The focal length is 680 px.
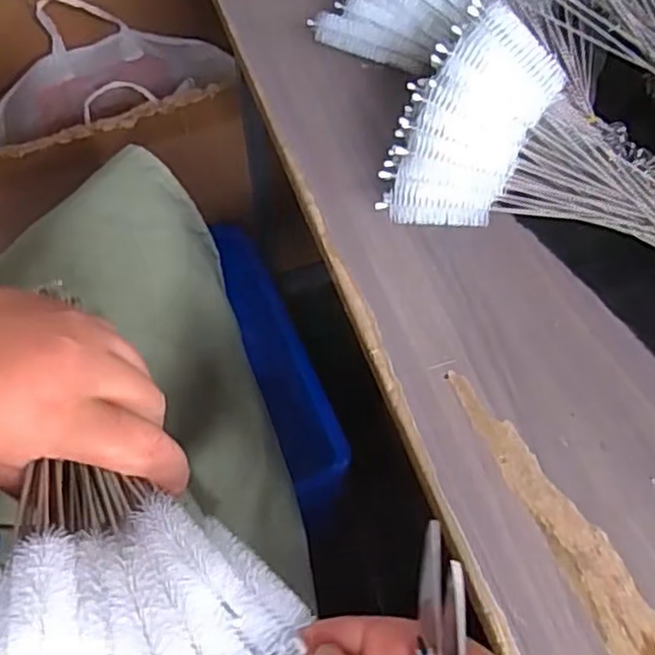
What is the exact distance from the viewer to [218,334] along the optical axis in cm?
47.5

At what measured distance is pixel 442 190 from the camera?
358 millimetres

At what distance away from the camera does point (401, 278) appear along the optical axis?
38.7cm

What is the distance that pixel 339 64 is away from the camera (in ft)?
1.628

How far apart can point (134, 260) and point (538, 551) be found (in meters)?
0.291

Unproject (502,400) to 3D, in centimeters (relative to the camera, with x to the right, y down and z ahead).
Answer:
(9.0, 3.7, 34.2)

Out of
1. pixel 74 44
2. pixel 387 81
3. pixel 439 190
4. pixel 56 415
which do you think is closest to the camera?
pixel 56 415

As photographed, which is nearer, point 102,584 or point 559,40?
point 102,584

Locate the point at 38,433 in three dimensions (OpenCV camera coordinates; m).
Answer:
(-0.105, 0.039, 0.255)

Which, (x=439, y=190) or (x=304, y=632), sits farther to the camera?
(x=439, y=190)

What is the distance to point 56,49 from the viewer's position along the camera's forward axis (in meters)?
0.989

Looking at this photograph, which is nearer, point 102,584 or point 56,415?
point 102,584

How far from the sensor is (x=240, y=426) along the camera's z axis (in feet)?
1.591

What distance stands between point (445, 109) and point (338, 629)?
238 millimetres

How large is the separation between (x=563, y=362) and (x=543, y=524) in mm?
90

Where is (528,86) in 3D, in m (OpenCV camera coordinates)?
(0.099, -0.118, 0.334)

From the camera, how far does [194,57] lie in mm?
1045

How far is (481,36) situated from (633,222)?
12.8cm

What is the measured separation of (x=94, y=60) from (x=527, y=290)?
0.858 m

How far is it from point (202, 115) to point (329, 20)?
436mm

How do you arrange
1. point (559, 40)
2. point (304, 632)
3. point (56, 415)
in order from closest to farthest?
point (304, 632), point (56, 415), point (559, 40)

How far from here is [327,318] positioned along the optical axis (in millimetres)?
1120

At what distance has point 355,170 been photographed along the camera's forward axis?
1.426 ft
